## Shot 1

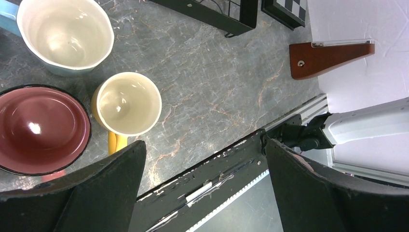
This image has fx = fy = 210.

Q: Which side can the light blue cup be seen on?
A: left
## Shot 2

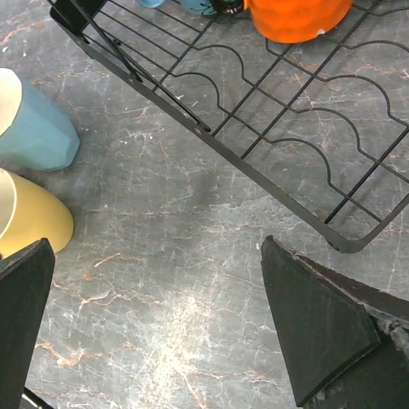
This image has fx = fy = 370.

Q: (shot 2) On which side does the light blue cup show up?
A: left
